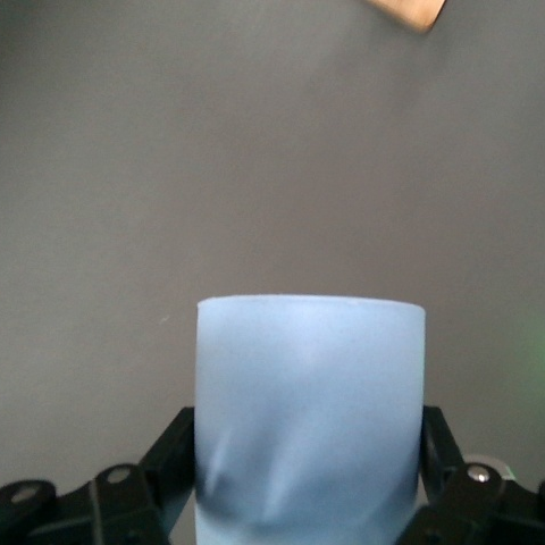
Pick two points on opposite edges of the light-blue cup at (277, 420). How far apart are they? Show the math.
Actual span ≈ 6.7 cm
Edges: (195, 420), (420, 420)
Span in the image = 420 − 195 = 225 px
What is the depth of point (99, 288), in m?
0.565
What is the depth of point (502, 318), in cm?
59.4
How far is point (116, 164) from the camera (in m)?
0.527
